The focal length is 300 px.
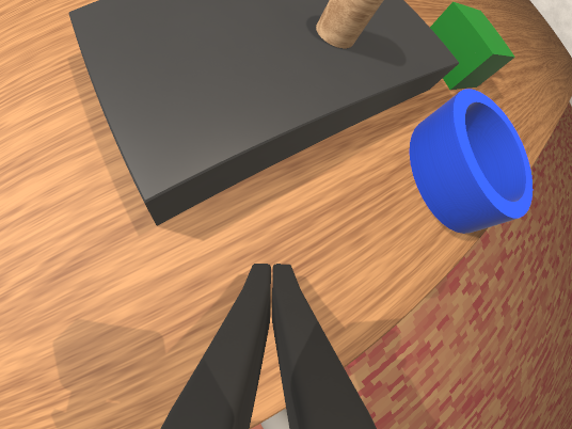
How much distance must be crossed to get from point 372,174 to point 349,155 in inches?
0.79

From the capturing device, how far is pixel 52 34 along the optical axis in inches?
5.67

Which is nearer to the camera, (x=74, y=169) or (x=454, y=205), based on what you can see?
(x=74, y=169)

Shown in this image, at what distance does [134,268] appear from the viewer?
5.25 inches

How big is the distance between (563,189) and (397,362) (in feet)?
6.977

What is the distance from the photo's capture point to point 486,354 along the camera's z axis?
1.049m

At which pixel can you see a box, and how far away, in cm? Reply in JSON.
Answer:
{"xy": [241, 74], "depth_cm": 12.8}

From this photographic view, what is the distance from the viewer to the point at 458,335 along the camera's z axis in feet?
3.347

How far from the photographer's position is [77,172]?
13.4 centimetres

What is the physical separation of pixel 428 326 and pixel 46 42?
1224mm

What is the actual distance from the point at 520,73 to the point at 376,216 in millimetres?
430

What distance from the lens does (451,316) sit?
1.030 m

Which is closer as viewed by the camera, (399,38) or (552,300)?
(399,38)

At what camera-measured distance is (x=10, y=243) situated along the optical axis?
4.42 inches

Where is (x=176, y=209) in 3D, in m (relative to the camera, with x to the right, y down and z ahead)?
(-0.052, -0.002, 0.136)

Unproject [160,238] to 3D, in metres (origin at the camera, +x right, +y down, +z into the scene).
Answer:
(-0.062, 0.012, 0.141)

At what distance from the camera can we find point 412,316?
973mm

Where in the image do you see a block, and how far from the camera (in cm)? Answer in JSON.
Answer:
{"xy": [471, 46], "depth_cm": 20.6}
